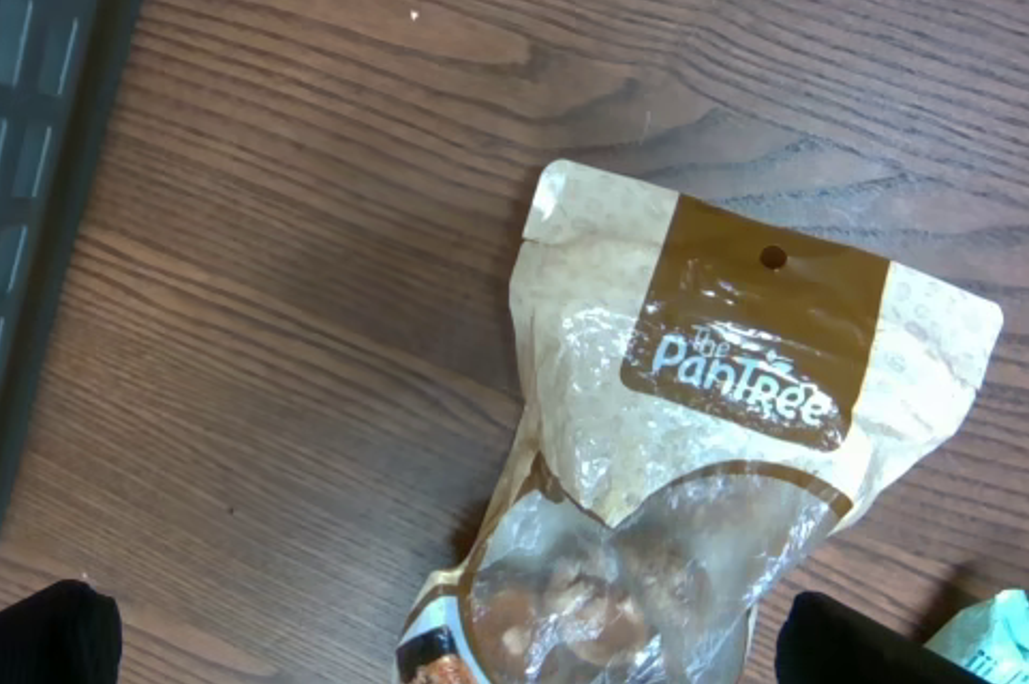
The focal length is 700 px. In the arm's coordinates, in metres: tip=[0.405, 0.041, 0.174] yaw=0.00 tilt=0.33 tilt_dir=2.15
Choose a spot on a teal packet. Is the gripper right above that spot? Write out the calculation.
Teal packet: pixel (991, 642)
Going straight down, the gripper lands at: (522, 398)
Error right in the picture ~ 0.157 m
Error up in the picture ~ -0.073 m
Picture right, in the arm's axes = (cos(yaw), sin(yaw)) = (cos(0.00), sin(0.00)) = (1.000, 0.000)
Picture up, in the arm's axes = (-sin(yaw), cos(yaw)) = (0.000, 1.000)
Move = error right * picture right + error up * picture up = 0.157 * (1.000, 0.000) + (-0.073) * (0.000, 1.000) = (0.157, -0.073) m
Goal = tip + move = (0.405, 0.041) + (0.157, -0.073) = (0.562, -0.032) m
Length of the move = sqrt(0.157**2 + (-0.073)**2) = 0.173 m
Lined up (within 0.02 m)? 0.173 >= 0.02, so no
